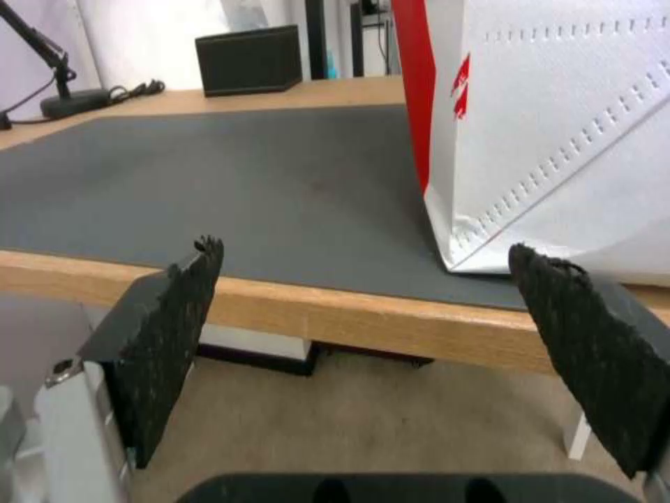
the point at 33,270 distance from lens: 28.1 centimetres
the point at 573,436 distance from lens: 90.9 centimetres
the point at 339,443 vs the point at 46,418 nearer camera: the point at 46,418
